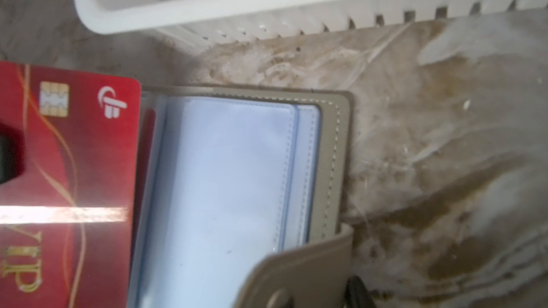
1. In an image editor, if I drag the gripper horizontally until it overlaps the red VIP card near (x=45, y=231), which direction, right or left, do I drag?
left
2. If the gripper must move toward the red VIP card near (x=45, y=231), should it shift right or left in this view?
left
